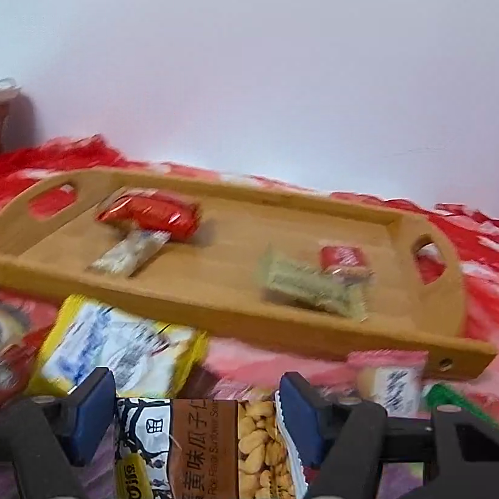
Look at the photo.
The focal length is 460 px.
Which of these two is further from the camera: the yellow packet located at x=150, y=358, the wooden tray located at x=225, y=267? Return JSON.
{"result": "wooden tray"}

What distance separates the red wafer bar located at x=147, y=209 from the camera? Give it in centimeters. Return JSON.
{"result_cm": 36.4}

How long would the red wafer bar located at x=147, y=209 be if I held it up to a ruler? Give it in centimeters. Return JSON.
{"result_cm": 8.3}

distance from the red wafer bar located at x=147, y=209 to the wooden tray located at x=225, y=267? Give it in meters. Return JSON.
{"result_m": 0.081}

